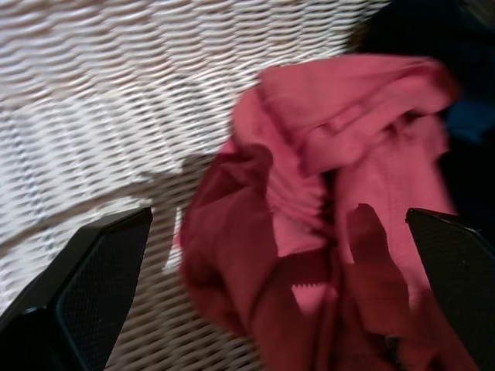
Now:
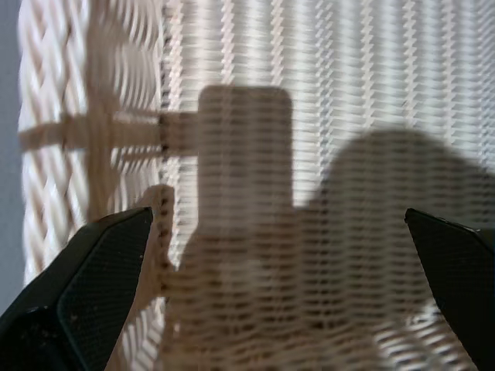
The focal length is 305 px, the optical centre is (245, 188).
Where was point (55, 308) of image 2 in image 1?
on the gripper
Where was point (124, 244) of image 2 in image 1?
on the gripper
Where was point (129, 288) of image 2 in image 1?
on the gripper
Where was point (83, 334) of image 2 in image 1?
on the gripper
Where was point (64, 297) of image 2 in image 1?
on the gripper
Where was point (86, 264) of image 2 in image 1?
on the gripper
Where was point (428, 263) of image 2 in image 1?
on the gripper
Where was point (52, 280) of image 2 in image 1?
on the gripper
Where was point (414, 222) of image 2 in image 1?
on the gripper
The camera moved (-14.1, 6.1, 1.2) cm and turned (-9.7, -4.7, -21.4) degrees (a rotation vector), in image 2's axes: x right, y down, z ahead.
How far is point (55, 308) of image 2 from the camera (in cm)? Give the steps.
In image 1: it moves with the camera, so can't triangulate
Estimated depth ≈ 5.7 cm
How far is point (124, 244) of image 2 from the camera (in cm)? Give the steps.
In image 1: it moves with the camera, so can't triangulate
Estimated depth ≈ 8.8 cm
